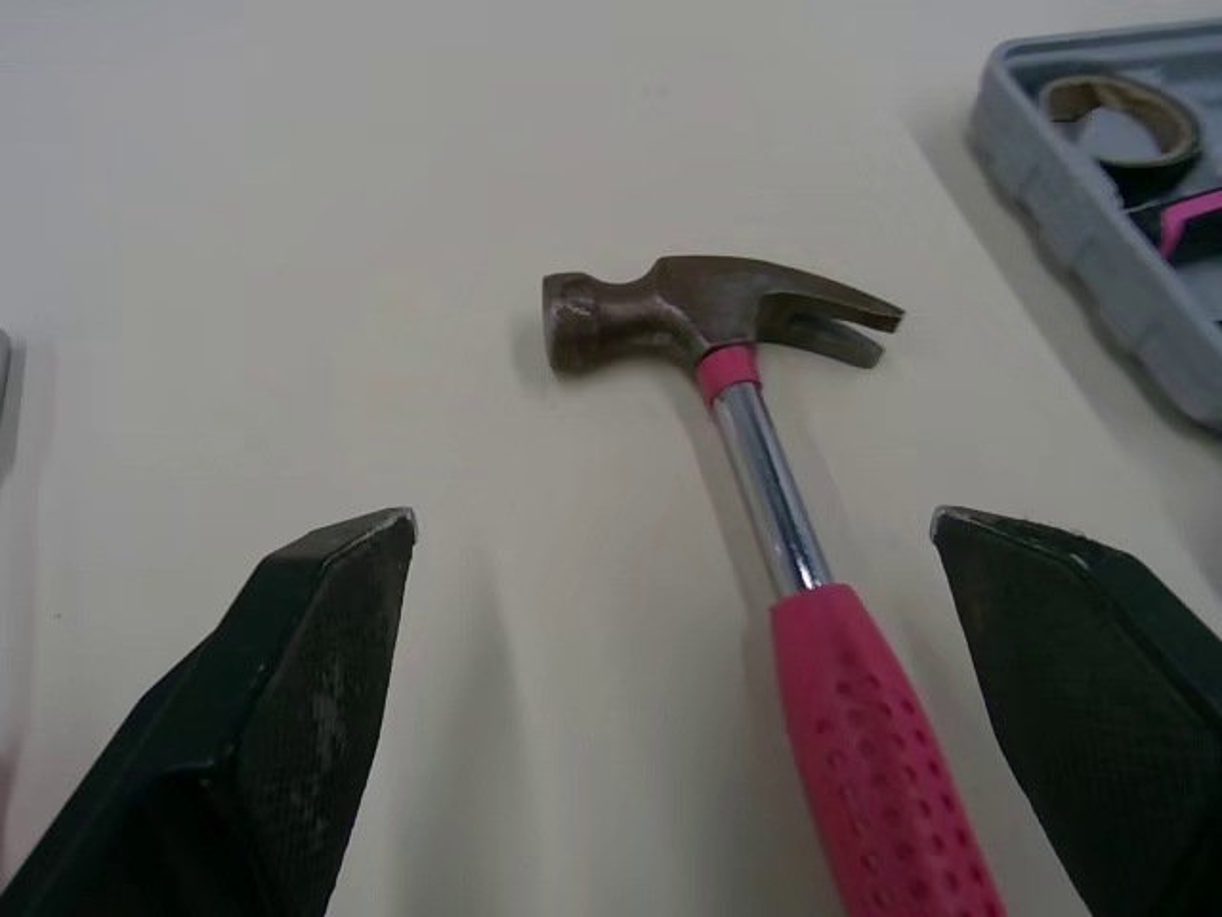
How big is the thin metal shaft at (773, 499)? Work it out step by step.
Physical size ≈ 4.2 cm
Endpoints: (734, 387), (805, 589)
Size in the image = √((805 − 734)² + (589 − 387)²) = 214 px
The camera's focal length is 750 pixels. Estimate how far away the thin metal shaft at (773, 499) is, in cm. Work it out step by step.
Depth = focal length × physical size ÷ size in the image = 750 × 4.2 ÷ 214 = 14.7 cm
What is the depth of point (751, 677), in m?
0.129
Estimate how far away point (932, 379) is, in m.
0.162
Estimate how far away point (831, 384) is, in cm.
16.2
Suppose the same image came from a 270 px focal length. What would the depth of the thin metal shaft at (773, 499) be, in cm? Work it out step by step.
Depth = focal length × physical size ÷ size in the image = 270 × 4.2 ÷ 214 = 5.3 cm
